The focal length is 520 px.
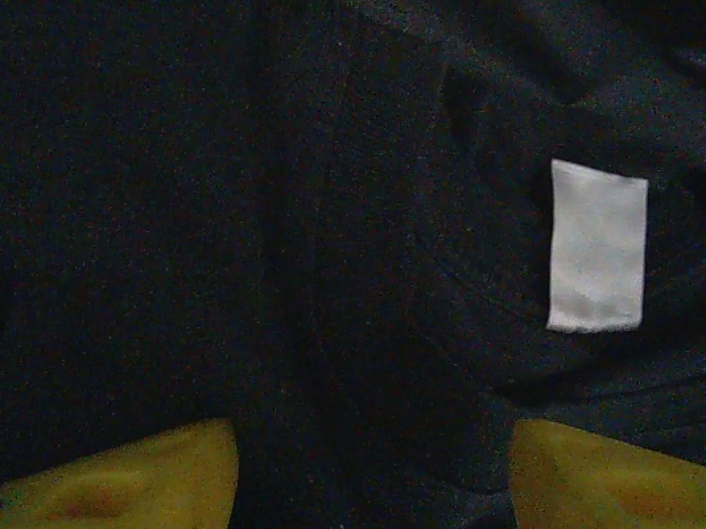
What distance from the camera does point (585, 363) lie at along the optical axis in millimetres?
131

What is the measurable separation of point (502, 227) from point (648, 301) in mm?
49

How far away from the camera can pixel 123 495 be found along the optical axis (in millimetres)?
72

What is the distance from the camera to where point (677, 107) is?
8.25 inches

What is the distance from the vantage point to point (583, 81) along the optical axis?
19.3 cm

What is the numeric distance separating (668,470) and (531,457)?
0.75 inches

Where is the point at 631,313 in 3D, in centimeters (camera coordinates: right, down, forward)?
(7.6, 1.3, 13.9)

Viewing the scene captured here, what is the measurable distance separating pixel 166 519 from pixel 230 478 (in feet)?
0.088

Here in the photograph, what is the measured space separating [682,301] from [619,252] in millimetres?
24

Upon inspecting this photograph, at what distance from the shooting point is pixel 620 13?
173 millimetres

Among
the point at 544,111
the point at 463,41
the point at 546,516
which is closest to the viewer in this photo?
the point at 546,516

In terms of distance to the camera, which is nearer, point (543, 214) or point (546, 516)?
point (546, 516)

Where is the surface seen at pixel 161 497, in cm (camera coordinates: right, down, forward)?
(-2.4, 2.9, 6.5)

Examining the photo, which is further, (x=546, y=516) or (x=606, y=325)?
(x=606, y=325)

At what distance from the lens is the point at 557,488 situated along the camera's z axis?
2.80 inches

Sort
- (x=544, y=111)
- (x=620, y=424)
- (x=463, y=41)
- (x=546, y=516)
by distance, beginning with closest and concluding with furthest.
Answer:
1. (x=546, y=516)
2. (x=620, y=424)
3. (x=463, y=41)
4. (x=544, y=111)

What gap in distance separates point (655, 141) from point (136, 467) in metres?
0.220

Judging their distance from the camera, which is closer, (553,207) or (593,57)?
(553,207)

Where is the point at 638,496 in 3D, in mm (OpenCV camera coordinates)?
(39, 32, 70)

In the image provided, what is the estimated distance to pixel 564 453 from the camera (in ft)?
0.244

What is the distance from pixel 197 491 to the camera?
0.075m

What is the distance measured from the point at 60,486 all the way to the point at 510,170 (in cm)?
11.7

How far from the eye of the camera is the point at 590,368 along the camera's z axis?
0.130m
